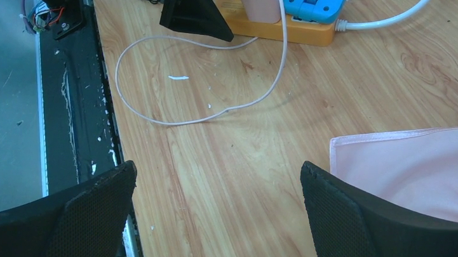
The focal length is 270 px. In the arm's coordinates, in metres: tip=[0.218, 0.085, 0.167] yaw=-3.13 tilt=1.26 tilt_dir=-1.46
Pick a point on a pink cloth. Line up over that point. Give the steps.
Pink cloth: at (418, 167)
Going straight down, the gripper lands at: (265, 203)
Gap right in the image ≈ 0.145 m
Gap up in the image ≈ 0.026 m
Image right, in the arm's axes = (cos(yaw), sin(yaw)) = (cos(-3.13), sin(-3.13)) = (-1.000, -0.012)
Image up, in the arm's axes = (-sin(yaw), cos(yaw)) = (0.012, -1.000)
Move = gap right × image right + gap up × image up = 0.145 × (-1.000, -0.012) + 0.026 × (0.012, -1.000) = (-0.145, -0.028) m
Goal = tip + move = (0.218, 0.085) + (-0.145, -0.028) = (0.073, 0.057) m
Distance to move = √((-0.145)² + (-0.028)²) = 0.148 m
Lined up before moving (within 0.02 m)? 0.148 ≥ 0.02, so no
